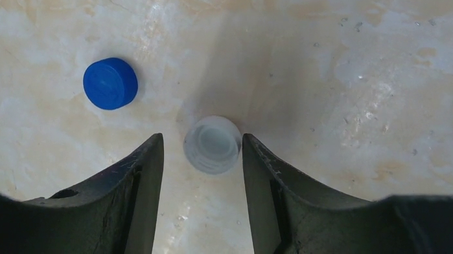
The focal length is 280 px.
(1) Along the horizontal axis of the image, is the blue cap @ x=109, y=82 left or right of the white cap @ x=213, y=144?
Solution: left
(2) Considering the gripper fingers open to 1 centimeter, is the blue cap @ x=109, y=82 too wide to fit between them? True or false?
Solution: true
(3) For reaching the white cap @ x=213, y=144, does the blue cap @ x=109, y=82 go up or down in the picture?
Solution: down
